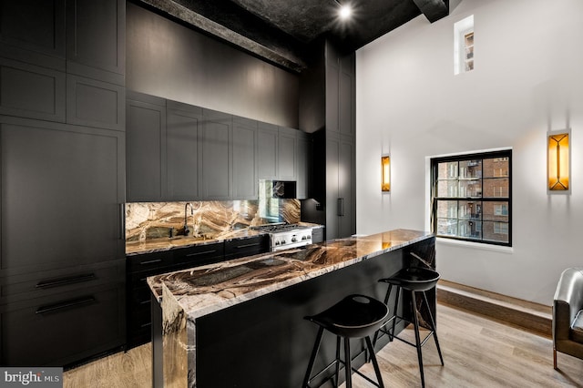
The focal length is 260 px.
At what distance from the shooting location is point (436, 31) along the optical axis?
383 cm

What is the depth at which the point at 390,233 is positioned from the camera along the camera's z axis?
278 centimetres

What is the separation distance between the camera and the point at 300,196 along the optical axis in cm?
446

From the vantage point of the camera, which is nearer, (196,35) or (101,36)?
(101,36)

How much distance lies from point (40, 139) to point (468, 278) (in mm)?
4903

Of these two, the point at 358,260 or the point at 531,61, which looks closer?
the point at 358,260

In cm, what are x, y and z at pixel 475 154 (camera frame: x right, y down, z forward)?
(251, -54, 351)

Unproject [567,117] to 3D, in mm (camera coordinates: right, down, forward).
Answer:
(2966, -816, 2766)

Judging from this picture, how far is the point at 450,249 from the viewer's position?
3.71 metres

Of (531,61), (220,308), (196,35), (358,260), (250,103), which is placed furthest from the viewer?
(250,103)

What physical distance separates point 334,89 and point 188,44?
243 cm

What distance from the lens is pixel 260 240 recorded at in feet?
11.7

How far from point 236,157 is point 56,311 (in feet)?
7.79

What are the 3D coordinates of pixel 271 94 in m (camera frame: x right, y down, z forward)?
(-0.36, -1.75, 4.52)

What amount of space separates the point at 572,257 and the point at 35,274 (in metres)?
5.06

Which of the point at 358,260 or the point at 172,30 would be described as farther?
the point at 172,30

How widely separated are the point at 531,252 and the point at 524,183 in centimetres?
81

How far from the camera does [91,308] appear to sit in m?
2.24

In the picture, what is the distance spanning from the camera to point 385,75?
448 cm

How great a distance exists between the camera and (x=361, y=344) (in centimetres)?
220

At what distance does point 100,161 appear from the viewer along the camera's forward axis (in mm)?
2316

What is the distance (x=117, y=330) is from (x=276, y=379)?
1716 millimetres

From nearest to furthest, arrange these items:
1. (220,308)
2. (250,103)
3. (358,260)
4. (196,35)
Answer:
(220,308) < (358,260) < (196,35) < (250,103)
